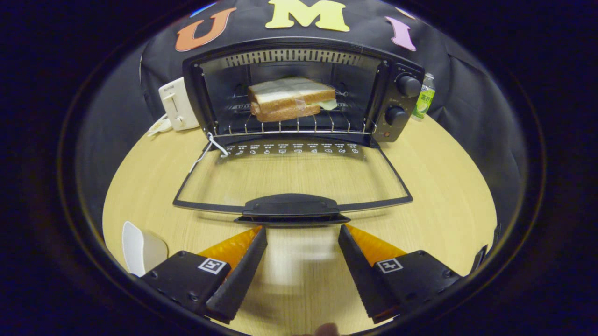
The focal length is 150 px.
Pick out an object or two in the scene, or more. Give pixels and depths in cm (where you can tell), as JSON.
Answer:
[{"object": "green-labelled bottle", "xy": [424, 97]}, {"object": "door", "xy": [294, 175], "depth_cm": 20.1}, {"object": "white toaster", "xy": [177, 104]}, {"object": "toaster oven", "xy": [299, 93], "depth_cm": 16.3}, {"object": "wire rack", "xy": [290, 125]}]

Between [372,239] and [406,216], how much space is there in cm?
9.7

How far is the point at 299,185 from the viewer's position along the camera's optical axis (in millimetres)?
190

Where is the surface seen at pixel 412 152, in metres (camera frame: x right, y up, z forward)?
(0.225, 0.041, 0.248)

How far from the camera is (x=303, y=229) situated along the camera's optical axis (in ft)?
0.501

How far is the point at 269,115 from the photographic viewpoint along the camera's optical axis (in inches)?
6.42

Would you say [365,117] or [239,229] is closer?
[239,229]

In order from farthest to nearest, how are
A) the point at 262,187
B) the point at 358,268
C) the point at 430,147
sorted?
the point at 430,147
the point at 262,187
the point at 358,268

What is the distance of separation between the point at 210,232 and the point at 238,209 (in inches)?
2.45

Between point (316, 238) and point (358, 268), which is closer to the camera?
point (358, 268)

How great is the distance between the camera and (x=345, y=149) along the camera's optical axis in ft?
0.769

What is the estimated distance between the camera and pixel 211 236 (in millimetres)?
133

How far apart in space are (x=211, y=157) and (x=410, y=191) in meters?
0.327

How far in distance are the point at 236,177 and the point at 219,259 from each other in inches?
5.47

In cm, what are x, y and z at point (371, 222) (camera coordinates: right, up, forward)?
(8.2, -7.3, 15.8)

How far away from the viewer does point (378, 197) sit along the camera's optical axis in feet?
0.573

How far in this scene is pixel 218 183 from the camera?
18.5cm

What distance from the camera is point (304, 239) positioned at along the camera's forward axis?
0.145m
